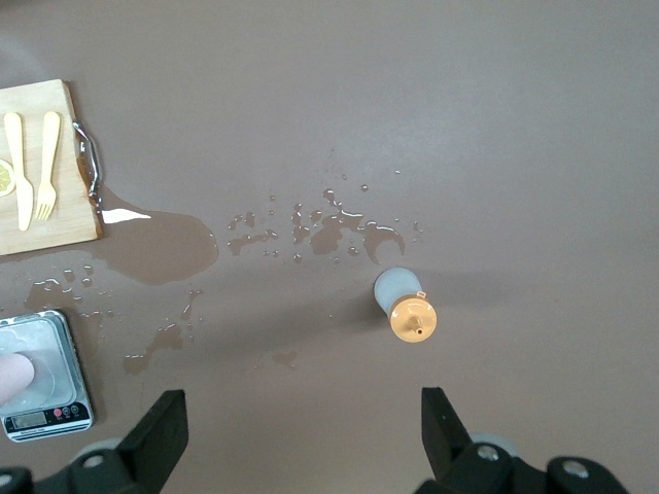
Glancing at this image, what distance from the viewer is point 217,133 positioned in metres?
0.598

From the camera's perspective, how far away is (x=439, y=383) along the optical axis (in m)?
0.633

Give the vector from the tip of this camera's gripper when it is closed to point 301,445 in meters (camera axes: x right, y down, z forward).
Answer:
(-0.040, 0.266, 0.492)

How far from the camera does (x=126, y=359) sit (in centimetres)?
64.9

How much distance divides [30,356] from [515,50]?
2.819ft

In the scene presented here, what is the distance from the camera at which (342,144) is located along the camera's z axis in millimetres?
592

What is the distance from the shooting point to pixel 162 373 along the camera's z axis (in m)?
0.650

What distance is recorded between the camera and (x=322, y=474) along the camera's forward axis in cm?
66.1

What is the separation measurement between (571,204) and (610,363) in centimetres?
26.1

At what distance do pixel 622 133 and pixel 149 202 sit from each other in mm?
713

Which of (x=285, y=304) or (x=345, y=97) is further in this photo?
(x=285, y=304)

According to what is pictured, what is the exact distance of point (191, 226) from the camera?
61.6 cm

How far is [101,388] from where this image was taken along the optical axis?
2.155 ft

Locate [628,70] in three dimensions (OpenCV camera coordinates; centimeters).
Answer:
(42.4, -25.5, 56.4)

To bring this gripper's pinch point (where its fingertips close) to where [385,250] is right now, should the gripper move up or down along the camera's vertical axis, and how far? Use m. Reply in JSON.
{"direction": "up", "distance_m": 0.057}

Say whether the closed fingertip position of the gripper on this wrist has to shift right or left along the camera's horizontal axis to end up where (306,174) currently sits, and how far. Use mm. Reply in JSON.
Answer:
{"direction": "left", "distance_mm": 28}

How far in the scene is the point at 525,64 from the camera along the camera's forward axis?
56.9cm

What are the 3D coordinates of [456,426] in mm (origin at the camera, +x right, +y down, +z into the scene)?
(38, 54, 120)

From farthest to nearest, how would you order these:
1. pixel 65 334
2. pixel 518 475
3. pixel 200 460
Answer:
pixel 200 460, pixel 65 334, pixel 518 475

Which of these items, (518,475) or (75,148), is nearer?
(518,475)

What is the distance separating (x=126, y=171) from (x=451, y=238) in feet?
1.667

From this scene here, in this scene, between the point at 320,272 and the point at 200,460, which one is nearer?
the point at 320,272

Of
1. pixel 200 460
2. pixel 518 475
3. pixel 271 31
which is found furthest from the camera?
pixel 200 460

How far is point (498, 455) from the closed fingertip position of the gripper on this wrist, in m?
0.082

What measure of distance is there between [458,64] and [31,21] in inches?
24.71

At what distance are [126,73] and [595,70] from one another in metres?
0.686

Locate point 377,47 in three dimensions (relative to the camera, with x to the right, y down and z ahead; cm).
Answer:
(6.6, -29.1, 57.4)
